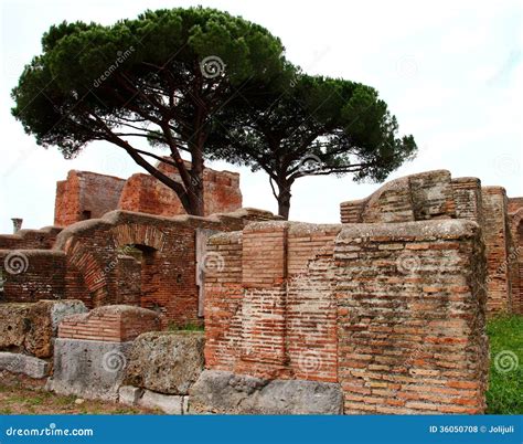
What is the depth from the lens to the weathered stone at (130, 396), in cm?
578.5
